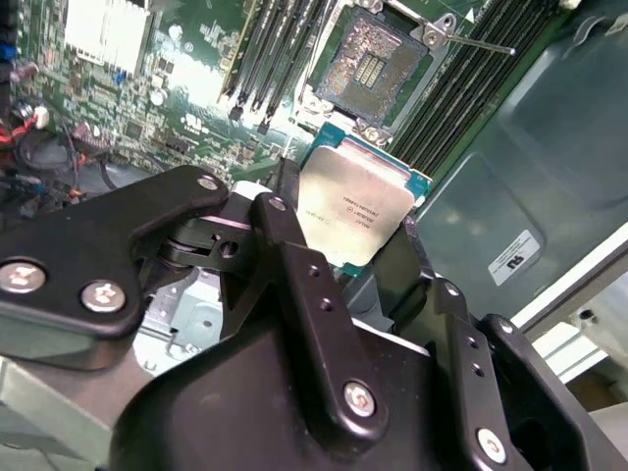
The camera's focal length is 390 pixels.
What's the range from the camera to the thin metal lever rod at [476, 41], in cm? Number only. 23.8
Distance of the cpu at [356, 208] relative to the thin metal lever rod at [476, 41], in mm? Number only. 167
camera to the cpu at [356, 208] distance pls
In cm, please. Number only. 14.5
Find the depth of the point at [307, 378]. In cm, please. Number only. 6.4
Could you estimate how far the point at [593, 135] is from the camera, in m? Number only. 0.185
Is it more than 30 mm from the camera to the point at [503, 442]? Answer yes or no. yes
